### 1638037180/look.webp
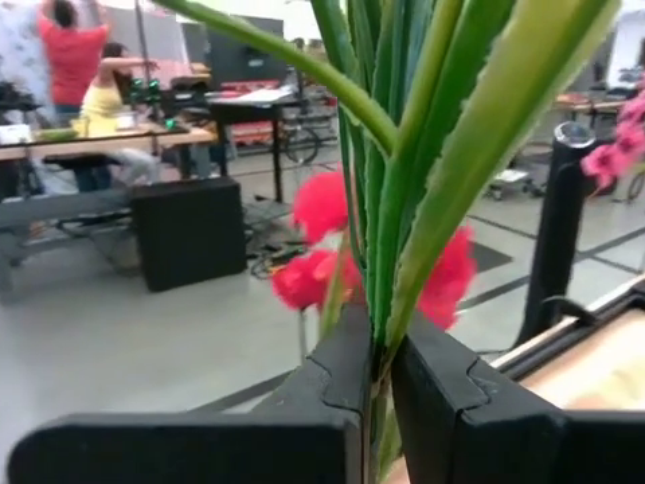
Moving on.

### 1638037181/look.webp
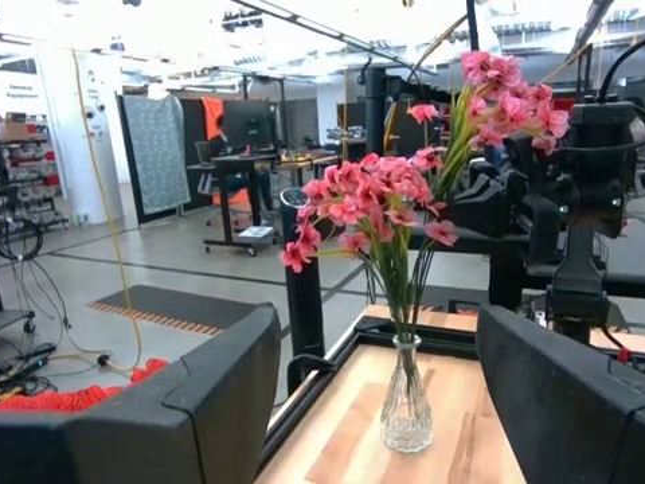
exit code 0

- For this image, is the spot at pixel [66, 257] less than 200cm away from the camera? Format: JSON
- {"value": false}
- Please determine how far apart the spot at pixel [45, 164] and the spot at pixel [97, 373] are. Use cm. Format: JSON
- {"value_cm": 407}
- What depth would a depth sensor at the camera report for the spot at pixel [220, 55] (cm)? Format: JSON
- {"value_cm": 580}
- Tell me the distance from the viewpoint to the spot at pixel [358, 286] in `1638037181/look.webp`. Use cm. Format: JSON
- {"value_cm": 349}
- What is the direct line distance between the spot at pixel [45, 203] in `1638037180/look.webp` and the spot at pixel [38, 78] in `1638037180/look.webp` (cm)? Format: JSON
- {"value_cm": 105}
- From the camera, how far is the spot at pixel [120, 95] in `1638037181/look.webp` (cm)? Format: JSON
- {"value_cm": 536}
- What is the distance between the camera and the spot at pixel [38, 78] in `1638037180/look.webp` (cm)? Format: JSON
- {"value_cm": 292}
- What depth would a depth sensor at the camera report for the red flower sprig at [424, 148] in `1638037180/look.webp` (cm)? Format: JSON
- {"value_cm": 8}
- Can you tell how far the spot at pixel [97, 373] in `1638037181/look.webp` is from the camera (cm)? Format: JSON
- {"value_cm": 248}
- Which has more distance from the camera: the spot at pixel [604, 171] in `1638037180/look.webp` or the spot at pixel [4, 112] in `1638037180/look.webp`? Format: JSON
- {"value": "spot at pixel [4, 112] in `1638037180/look.webp`"}
